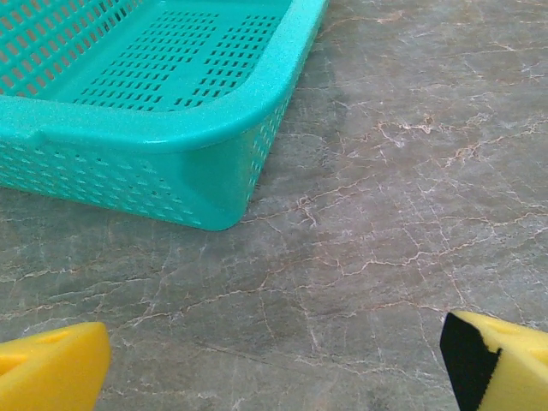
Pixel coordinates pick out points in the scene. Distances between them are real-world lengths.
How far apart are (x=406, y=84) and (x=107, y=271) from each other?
0.251 m

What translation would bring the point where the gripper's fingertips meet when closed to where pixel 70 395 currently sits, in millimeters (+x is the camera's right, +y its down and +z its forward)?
(-48, 9, -16)

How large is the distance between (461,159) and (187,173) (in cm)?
17.6

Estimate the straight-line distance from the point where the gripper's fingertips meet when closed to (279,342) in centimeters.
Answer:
6.6

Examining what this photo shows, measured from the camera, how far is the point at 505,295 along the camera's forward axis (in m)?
0.158

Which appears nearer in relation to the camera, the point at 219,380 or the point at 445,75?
the point at 219,380

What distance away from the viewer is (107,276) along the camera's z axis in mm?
181

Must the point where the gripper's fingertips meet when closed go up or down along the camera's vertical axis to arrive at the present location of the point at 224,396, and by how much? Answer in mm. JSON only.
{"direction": "down", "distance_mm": 46}

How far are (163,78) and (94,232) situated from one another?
15.7 centimetres

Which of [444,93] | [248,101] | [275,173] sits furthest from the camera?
[444,93]

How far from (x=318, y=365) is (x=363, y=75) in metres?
0.227

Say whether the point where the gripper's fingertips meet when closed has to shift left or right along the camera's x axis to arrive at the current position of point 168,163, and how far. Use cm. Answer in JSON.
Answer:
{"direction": "left", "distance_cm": 3.7}

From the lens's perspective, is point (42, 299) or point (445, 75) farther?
point (445, 75)

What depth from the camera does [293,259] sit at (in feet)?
0.588

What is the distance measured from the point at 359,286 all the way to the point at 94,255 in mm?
146

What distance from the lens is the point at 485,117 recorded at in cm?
23.5

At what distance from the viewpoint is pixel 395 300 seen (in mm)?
161

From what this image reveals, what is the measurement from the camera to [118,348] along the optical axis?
6.20 inches

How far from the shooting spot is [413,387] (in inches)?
5.45

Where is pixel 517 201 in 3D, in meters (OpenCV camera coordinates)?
(0.141, -0.003, 0.190)

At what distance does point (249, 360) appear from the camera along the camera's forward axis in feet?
0.492

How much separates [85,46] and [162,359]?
290 millimetres

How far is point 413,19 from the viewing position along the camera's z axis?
0.330 meters

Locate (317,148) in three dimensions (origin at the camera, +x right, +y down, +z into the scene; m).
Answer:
(0.032, -0.039, 0.229)

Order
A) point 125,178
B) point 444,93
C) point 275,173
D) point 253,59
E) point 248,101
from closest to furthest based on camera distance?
point 248,101
point 125,178
point 275,173
point 444,93
point 253,59

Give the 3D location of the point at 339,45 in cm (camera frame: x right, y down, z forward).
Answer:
(6.4, -14.8, 30.9)

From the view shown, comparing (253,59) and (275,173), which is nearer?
(275,173)
